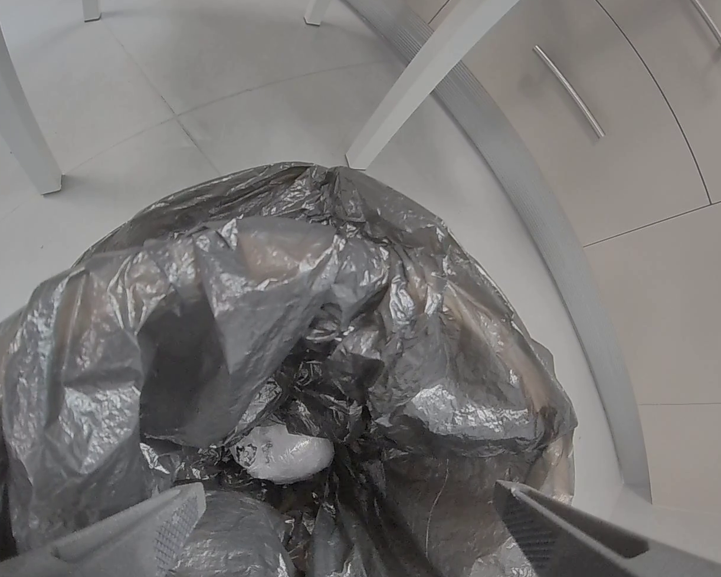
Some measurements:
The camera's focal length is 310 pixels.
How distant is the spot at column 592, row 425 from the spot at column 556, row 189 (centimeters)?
54.5 centimeters.
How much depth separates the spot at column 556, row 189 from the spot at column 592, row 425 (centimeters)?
12.3 centimeters.
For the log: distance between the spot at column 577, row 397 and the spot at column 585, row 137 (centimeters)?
51.3 centimeters.
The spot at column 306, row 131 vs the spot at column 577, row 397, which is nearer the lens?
The spot at column 306, row 131.
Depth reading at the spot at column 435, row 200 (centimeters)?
47.2 centimeters.
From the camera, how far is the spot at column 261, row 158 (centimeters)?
34.8 centimeters.
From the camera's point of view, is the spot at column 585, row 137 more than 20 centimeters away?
Yep.
